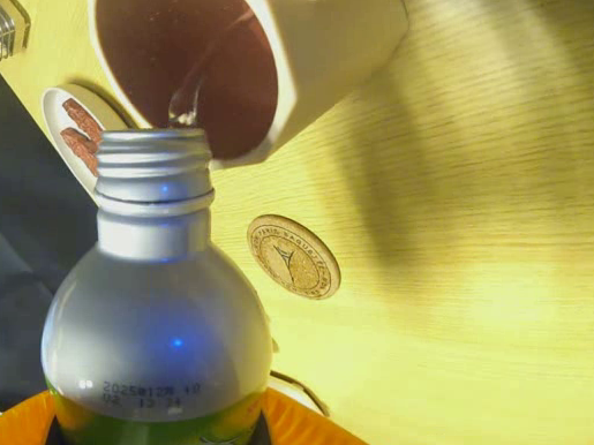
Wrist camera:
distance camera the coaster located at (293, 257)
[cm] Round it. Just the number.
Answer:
33
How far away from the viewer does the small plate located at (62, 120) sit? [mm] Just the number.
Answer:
421
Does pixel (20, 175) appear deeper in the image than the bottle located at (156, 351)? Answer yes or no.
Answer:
Yes.
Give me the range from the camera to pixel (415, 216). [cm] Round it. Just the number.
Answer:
24
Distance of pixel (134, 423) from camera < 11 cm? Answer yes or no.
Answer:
Yes.
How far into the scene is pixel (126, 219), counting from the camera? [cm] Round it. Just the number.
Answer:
8
